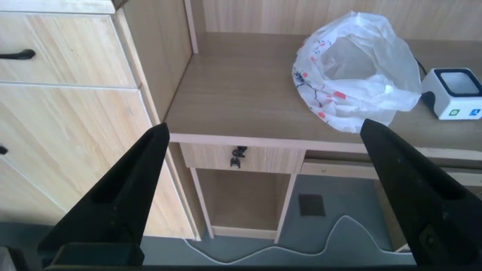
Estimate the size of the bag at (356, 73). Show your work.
Actual size ≈ 28.1 cm
Edges: (324, 25), (389, 124)
Apparent size = √((389 - 324)² + (124 - 25)²) = 118 px
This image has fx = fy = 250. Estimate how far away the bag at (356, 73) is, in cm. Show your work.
Distance from the camera = focal length × actual size / apparent size = 250 × 28.1 / 118 = 59.5 cm
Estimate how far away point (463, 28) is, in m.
0.72
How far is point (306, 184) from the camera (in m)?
1.16
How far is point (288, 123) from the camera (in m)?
0.53
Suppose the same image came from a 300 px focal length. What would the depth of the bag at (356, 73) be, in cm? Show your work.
Distance from the camera = focal length × actual size / apparent size = 300 × 28.1 / 118 = 71.4 cm
